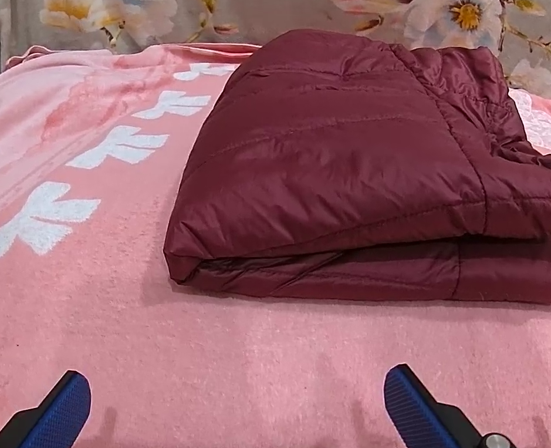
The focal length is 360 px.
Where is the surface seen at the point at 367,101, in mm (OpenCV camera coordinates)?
(58, -76, 210)

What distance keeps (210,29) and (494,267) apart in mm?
629

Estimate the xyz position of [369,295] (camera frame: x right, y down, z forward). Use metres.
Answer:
(0.049, 0.035, 0.179)

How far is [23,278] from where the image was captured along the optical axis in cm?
19.5

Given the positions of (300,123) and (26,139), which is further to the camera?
(26,139)

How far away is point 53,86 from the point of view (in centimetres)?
45.7

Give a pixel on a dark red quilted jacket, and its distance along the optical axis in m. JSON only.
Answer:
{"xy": [364, 177], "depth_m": 0.161}

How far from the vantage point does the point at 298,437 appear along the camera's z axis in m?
0.12

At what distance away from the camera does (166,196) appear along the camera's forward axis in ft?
0.92

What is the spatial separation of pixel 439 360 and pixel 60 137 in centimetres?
49.0

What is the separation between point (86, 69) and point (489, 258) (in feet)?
2.03

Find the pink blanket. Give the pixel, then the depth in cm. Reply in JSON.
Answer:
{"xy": [129, 329], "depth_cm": 16.7}

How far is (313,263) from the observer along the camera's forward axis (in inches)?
7.00

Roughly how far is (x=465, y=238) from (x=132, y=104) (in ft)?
1.57

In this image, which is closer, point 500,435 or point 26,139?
point 500,435

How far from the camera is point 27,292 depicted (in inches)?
7.28

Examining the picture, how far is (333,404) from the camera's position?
0.14m

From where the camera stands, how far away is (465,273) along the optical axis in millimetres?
168

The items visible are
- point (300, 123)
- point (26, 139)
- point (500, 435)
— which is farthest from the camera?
point (26, 139)
